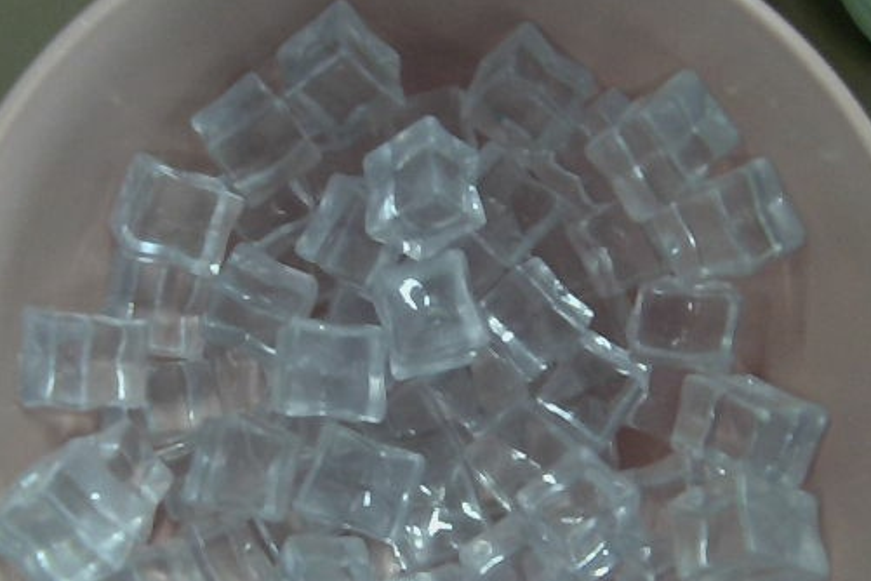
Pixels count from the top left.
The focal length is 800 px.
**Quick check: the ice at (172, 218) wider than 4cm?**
no

